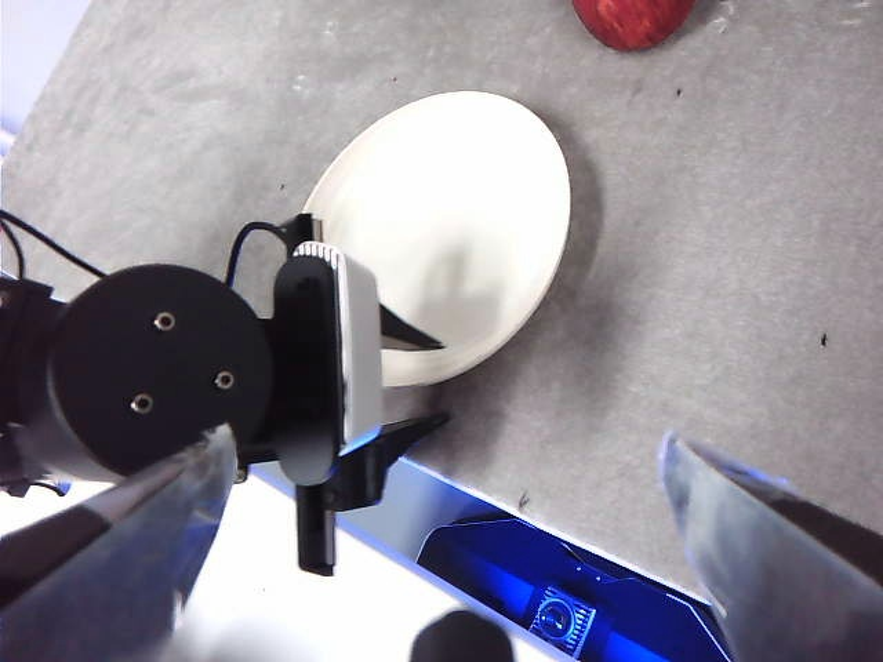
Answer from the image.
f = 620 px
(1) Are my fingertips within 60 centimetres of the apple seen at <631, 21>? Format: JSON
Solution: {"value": true}
